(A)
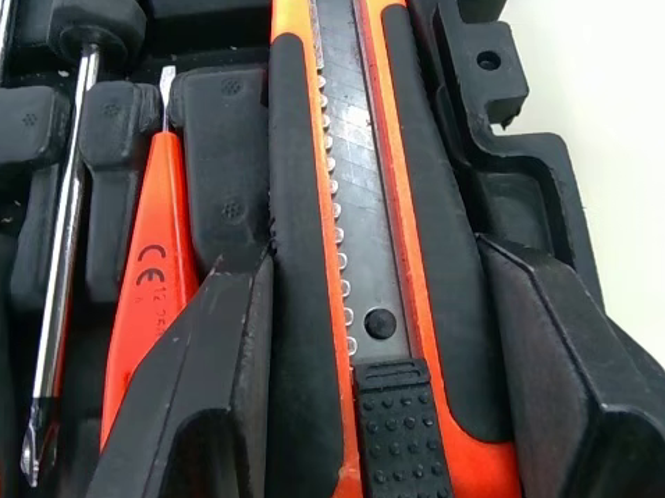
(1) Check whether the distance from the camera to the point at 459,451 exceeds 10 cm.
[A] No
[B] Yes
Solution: A
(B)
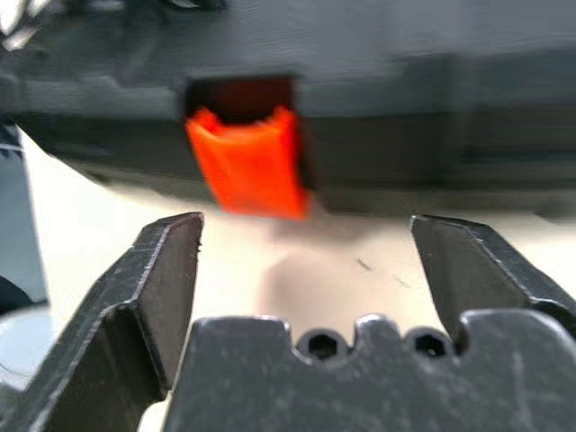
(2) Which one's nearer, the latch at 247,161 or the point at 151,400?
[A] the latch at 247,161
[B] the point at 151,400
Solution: B
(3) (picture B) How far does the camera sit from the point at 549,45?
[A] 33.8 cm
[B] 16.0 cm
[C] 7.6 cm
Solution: C
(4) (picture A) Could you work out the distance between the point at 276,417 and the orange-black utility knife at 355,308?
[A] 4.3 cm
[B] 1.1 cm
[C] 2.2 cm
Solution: C
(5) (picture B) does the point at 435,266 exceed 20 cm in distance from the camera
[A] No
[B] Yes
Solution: A
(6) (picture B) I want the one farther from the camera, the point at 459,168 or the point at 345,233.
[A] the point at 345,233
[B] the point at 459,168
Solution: A
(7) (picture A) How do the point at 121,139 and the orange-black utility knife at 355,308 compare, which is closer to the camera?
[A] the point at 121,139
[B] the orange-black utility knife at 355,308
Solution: B
